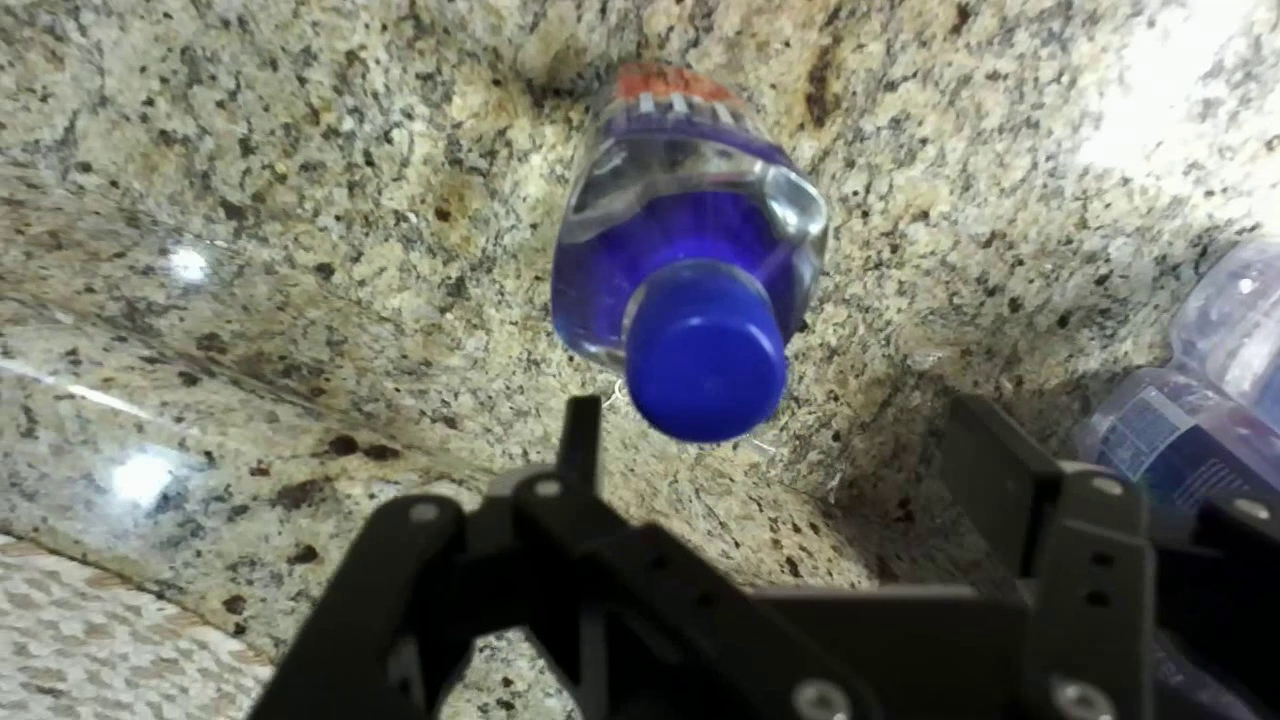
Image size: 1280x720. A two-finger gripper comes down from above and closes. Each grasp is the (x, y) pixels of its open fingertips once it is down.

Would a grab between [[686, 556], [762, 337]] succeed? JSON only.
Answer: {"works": false, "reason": "finger_hits_object"}

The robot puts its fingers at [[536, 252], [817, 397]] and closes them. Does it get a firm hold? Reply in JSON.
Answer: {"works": true}

